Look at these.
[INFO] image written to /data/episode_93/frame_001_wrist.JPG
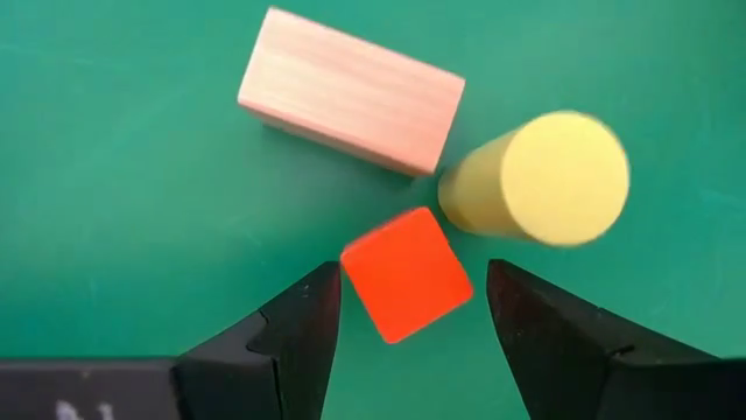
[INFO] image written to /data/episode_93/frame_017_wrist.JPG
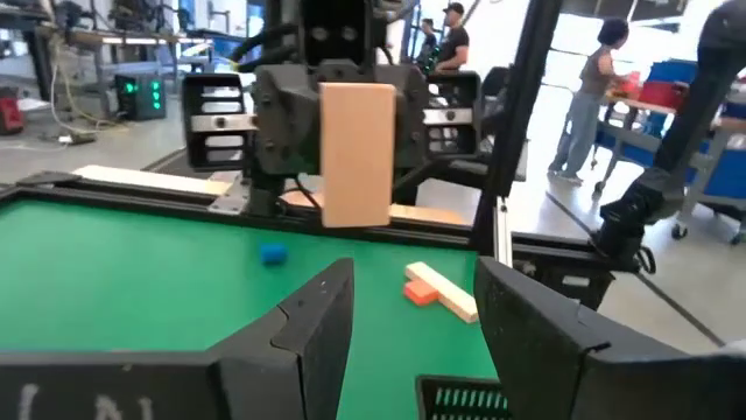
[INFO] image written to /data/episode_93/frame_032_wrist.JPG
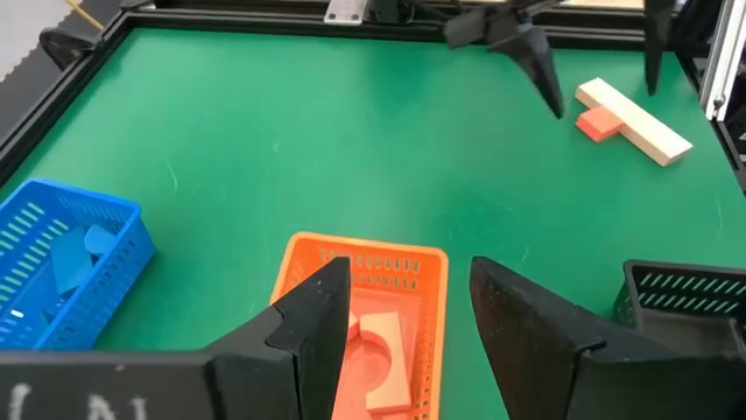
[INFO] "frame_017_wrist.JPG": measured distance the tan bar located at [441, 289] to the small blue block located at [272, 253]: 226 mm
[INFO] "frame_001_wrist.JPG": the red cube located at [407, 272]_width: 27 mm
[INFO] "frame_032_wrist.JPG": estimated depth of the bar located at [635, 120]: 374 mm
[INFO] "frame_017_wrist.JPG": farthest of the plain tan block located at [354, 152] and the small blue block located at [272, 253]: the small blue block
